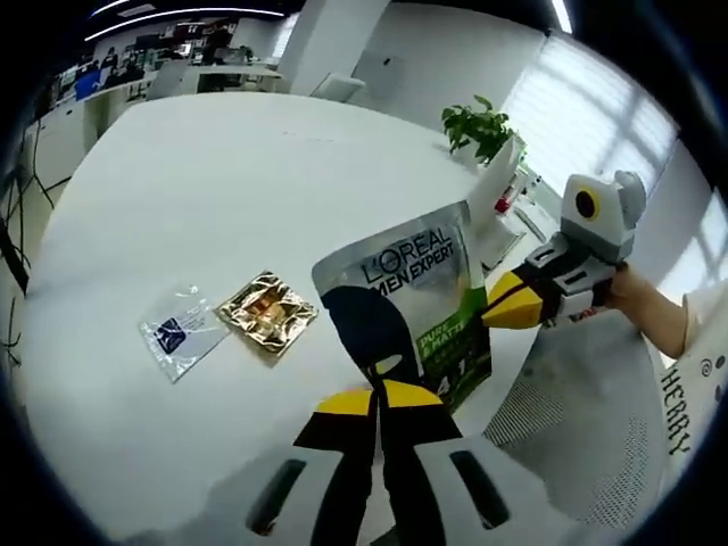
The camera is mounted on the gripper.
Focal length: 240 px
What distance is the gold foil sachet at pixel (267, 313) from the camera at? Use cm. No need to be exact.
Around 18 centimetres.
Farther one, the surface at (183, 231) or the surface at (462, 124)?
The surface at (462, 124), by depth.
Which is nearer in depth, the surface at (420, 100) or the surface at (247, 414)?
The nearer one is the surface at (247, 414).
